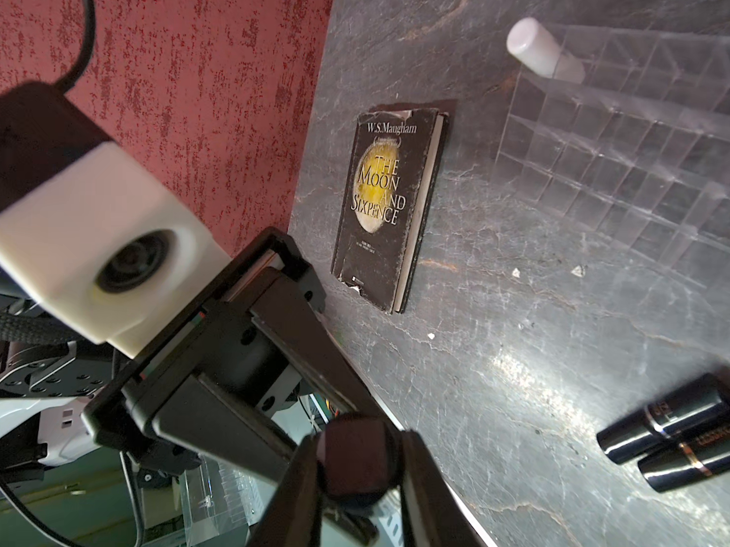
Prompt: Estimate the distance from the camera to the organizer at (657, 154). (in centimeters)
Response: 21.7 centimetres

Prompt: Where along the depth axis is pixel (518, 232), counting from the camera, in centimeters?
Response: 29.2 centimetres

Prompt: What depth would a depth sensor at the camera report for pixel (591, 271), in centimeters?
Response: 24.8 centimetres

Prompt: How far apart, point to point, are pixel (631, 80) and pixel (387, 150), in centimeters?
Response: 23.4 centimetres

